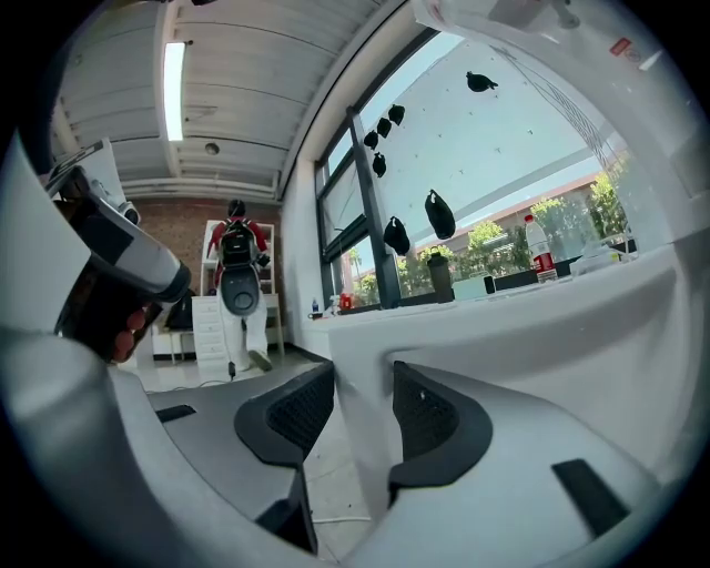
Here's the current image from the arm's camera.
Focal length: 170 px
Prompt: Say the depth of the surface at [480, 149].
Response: ~2 feet

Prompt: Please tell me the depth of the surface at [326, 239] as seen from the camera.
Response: ~6 feet

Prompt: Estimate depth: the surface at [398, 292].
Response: ~3 feet

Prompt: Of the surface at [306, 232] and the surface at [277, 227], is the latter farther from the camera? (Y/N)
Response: Y

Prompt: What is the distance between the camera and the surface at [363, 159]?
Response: ~4 feet

